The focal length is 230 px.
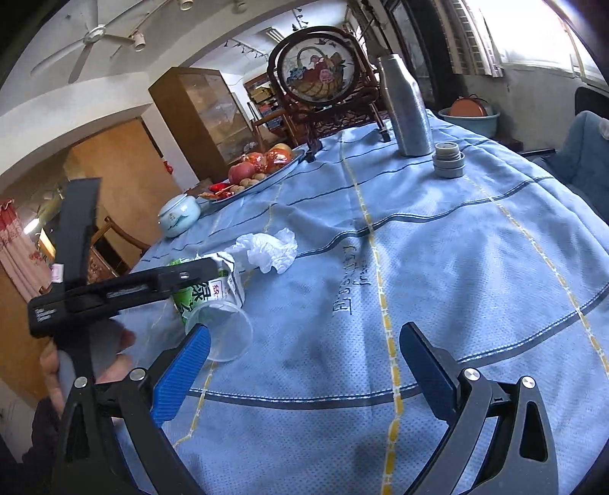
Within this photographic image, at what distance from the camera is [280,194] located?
443mm

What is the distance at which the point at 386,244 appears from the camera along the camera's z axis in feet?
0.67

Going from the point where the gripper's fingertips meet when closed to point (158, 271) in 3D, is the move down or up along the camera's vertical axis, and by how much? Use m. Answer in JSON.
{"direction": "up", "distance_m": 0.028}

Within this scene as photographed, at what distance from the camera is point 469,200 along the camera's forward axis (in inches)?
8.06

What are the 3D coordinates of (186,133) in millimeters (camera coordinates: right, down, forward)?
(-1274, -1326, 1987)

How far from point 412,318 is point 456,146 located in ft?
0.82

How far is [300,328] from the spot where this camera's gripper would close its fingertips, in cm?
5.2

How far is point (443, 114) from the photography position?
100.1 cm

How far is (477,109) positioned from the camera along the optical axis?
771 millimetres

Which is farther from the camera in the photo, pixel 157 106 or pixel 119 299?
pixel 157 106

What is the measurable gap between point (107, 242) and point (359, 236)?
2.47 meters

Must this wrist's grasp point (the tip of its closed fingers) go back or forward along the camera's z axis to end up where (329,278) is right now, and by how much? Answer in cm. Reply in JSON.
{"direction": "forward", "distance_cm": 7.9}

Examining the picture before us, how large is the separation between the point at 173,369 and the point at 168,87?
9.196 feet

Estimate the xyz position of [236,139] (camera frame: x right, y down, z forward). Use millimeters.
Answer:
(-874, -1475, 2546)

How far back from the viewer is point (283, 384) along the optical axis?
14.5 centimetres

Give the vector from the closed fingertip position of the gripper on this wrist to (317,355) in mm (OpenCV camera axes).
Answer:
(6, 29, 22)

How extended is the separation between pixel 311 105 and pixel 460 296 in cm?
55.7

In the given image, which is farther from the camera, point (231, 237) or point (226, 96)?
point (226, 96)

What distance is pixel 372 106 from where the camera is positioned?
45.3cm

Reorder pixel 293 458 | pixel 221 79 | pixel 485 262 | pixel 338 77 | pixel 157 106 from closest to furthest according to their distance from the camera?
pixel 293 458, pixel 485 262, pixel 338 77, pixel 157 106, pixel 221 79

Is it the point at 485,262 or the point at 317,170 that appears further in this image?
the point at 317,170

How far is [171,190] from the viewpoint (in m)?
2.23

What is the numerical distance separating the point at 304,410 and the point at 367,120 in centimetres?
58.7

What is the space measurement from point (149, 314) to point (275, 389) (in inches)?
10.97

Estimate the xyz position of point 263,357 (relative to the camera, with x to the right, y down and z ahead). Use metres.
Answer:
(-0.034, 0.077, 0.170)

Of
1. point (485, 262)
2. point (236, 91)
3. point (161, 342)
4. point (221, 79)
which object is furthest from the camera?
point (236, 91)

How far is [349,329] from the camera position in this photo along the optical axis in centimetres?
15.2
